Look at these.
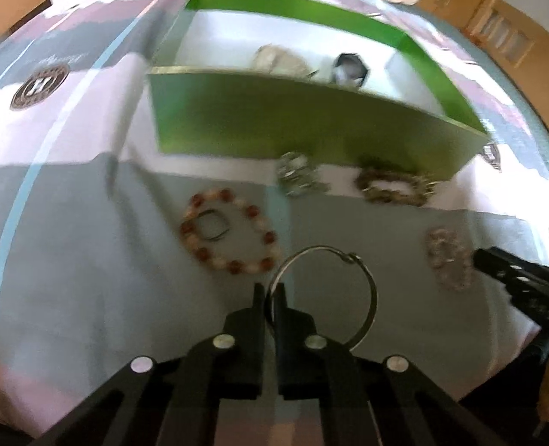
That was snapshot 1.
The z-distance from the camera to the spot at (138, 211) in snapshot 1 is 6 in.
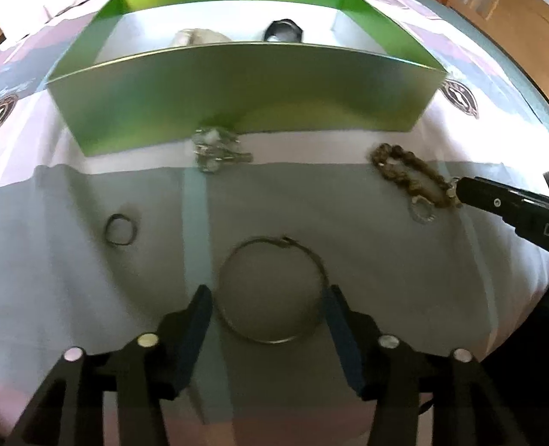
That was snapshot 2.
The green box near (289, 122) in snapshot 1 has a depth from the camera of 6 in.
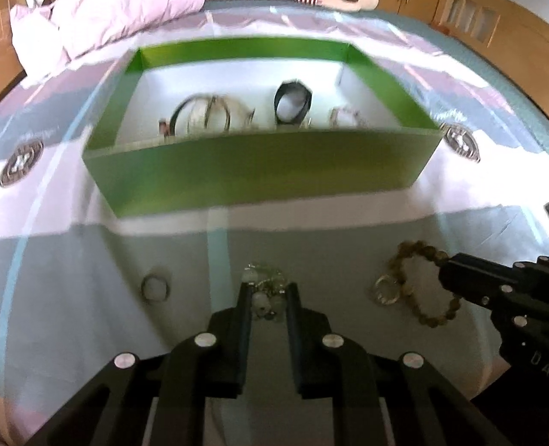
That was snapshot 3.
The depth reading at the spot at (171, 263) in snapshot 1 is 5 in.
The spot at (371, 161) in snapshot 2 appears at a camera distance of 7 in.
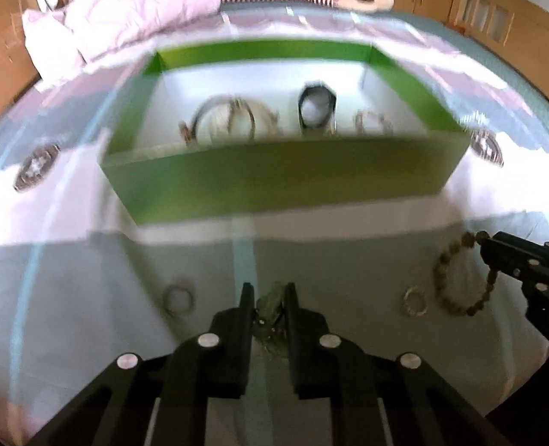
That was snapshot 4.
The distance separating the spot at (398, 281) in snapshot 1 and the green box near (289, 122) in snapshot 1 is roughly 5 in.
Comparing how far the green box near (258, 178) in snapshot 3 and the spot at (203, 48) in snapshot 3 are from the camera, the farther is the spot at (203, 48) in snapshot 3.
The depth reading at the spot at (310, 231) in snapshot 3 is 8 in.
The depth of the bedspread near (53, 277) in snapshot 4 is 6 in.
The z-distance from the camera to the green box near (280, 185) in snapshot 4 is 7 in.
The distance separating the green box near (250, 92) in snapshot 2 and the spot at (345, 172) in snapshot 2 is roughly 3 in.
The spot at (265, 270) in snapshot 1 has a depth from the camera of 6 in.
